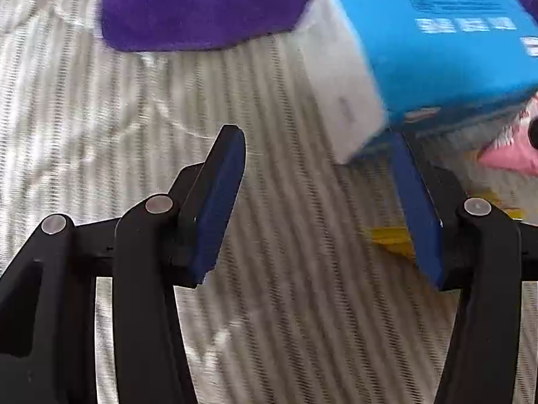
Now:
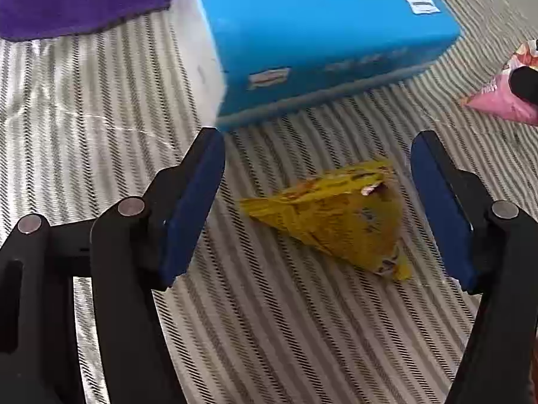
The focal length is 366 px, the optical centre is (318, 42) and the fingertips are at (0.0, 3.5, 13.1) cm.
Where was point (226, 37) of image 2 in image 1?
[385, 73]
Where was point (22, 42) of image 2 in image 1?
[133, 53]
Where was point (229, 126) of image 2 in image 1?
[360, 158]
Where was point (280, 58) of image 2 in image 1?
[432, 96]
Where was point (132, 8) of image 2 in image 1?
[258, 28]
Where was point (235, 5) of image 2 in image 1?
[389, 40]
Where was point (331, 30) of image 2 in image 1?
[470, 70]
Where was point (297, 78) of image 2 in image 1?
[441, 116]
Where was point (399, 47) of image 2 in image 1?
[519, 88]
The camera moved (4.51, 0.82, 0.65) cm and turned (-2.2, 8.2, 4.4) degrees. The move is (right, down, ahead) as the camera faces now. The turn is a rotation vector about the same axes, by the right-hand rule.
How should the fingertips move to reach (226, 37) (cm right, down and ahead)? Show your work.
In image 1: (385, 73)
Lens distortion: small
With the camera's turn undone = (385, 73) rotated by (2.2, -8.2, -4.4) degrees = (333, 55)
Shift in x = 333 - 226 = 107 px
Pixels from centre = 333 - 318 = 15 px
Depth = (focal length · move right - pixels from centre · move ahead) / shift = (366 · 4.51 - 15 · 0.65) / 107 = (1650.66 - 9.75) / 107 = 1640.91 / 107 = 15.3 cm
Right of the camera = (x - centre x) · depth / focal length = (226 - 318) · 15.3 / 366 = -3.8 cm
Down from the camera = (y - centre y) · depth / focal length = (37 - 42) · 15.3 / 366 = -0.2 cm
From the fingertips = (right, down, depth) - fingertips = (-3.8, -0.2, 15.3) - (0.0, 3.5, 13.1) = (-3.8, -3.7, 2.2) cm
Between the fingers? no
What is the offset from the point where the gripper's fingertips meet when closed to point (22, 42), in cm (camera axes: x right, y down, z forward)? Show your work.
In image 1: (133, 53)
Lens distortion: too large to triangulate
Depth ≈ 16.4 cm
Right of the camera ≈ -17.5 cm
Down from the camera ≈ 0.0 cm
From the fingertips = (right, down, depth) - fingertips = (-17.5, 0.0, 16.4) - (0.0, 3.5, 13.1) = (-17.5, -3.5, 3.3) cm
Between the fingers? no
